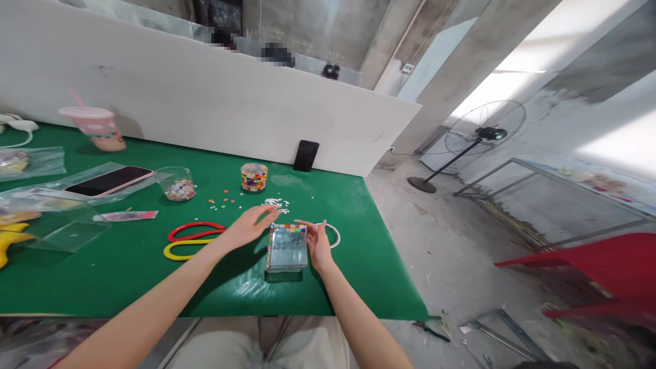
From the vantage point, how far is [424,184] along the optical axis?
2.599 metres

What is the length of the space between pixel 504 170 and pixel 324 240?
372.1 cm

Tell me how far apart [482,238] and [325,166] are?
2207 millimetres

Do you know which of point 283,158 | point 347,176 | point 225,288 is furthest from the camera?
point 347,176

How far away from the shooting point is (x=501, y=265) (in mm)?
1555

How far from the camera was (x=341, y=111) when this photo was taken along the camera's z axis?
1.747 ft

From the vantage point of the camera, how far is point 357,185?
695mm

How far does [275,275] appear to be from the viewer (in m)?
0.319

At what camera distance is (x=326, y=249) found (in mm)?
335

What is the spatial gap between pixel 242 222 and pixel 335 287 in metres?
0.234

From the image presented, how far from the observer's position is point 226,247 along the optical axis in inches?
9.77

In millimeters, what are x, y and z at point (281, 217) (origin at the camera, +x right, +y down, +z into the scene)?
(-132, 122, 447)

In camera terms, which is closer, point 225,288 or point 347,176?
point 225,288

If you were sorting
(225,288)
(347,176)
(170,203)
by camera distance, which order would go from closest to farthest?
(225,288) → (170,203) → (347,176)

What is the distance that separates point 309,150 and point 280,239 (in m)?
0.443

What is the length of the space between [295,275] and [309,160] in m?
0.500

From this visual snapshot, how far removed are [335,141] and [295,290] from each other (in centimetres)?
57.7

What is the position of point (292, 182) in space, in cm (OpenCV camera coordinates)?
(-13.3, -1.3, 59.9)

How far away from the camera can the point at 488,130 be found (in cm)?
190.3

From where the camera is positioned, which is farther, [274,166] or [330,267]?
[274,166]

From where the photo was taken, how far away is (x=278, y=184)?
0.568m

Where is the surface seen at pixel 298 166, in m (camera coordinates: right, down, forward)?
(-0.122, -0.102, 0.659)
